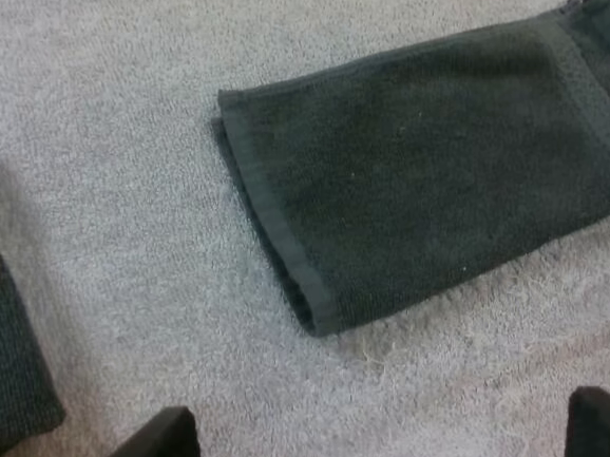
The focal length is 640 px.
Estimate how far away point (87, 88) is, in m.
0.297
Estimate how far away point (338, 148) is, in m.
0.318
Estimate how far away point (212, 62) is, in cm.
32.3
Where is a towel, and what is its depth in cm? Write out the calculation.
Position in the image: (443, 171)
Opposite edges: (429, 41), (501, 264)
Span in the image = √((501 - 429)² + (264 - 41)²) = 234 px
Actual span ≈ 13.0 cm
Depth = focal length × actual span / span in the image = 640 × 13.0 / 234 = 35.6 cm
